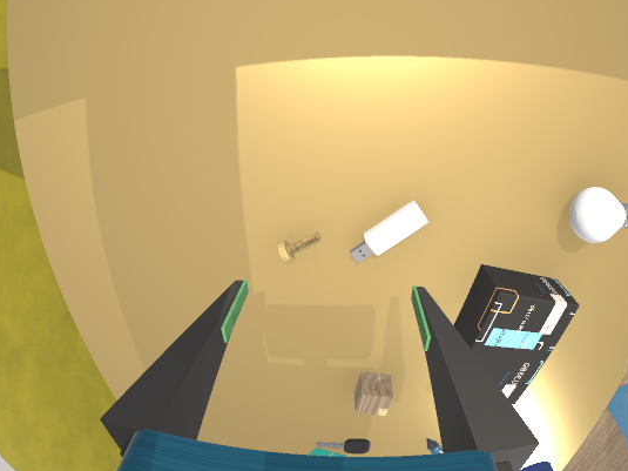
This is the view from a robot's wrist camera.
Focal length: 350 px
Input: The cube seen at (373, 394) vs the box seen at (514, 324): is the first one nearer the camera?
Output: nope
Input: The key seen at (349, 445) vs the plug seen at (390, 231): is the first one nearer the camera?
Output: nope
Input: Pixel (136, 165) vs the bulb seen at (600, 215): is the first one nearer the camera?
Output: nope
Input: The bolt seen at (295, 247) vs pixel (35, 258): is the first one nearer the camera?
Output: yep
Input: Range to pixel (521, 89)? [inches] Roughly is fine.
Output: ~6 in
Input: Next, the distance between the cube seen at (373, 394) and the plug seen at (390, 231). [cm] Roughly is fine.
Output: ~13 cm
